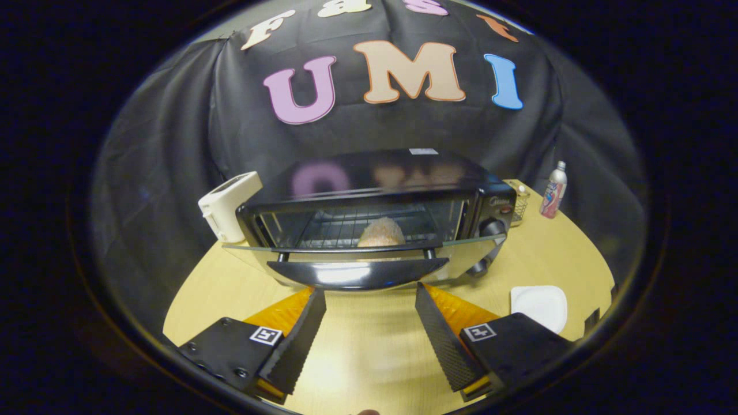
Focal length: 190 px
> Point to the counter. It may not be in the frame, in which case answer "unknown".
(369, 346)
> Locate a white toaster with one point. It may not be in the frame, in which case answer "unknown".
(228, 207)
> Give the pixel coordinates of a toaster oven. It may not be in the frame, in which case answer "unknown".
(375, 202)
